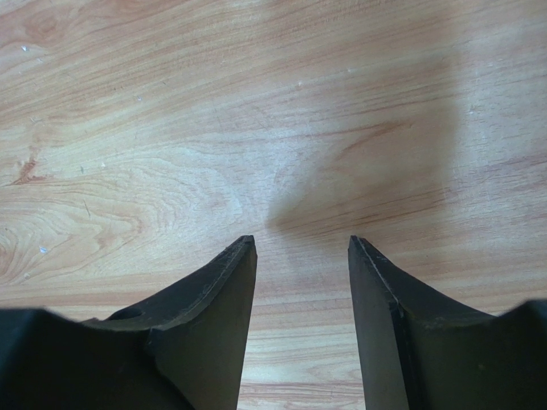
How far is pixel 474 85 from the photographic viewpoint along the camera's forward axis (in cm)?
11.9

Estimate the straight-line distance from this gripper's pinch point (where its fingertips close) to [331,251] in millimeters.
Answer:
16

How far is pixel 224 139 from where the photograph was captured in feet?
0.52

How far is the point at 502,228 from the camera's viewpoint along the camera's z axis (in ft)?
0.42

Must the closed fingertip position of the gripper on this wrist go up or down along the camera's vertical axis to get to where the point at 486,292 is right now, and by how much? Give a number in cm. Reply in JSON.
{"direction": "down", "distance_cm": 1.8}

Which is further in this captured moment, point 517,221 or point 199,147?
point 199,147

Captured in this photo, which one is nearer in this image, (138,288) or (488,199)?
(488,199)

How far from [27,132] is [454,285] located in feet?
0.71

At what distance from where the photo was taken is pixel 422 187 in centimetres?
13.5

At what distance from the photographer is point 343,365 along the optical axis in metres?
0.17

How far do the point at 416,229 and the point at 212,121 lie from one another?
0.309 ft

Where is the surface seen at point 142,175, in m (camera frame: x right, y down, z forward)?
(-0.061, -0.014, 0.178)

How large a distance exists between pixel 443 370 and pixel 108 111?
0.17m

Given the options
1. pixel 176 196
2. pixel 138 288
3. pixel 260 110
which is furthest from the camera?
pixel 138 288

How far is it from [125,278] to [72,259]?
3.5cm

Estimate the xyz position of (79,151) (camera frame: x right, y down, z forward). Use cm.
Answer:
(-9.4, -2.6, 18.6)

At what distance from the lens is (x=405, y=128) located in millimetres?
131

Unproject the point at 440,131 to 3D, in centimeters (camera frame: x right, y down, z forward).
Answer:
(6.0, -2.6, 12.7)

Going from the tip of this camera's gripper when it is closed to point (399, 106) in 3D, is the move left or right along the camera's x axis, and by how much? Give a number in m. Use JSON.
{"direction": "right", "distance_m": 0.034}

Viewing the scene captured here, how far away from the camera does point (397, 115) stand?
0.13 m

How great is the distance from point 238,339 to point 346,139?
0.08 m

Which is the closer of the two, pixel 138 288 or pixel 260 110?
pixel 260 110

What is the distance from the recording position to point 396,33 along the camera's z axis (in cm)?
12.2

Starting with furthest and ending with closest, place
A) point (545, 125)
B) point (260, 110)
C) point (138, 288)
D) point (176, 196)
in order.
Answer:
point (138, 288) > point (176, 196) > point (260, 110) > point (545, 125)

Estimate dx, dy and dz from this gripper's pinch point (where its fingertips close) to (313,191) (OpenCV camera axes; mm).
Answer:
(5, -22, 2)

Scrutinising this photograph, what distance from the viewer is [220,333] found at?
9.2 cm
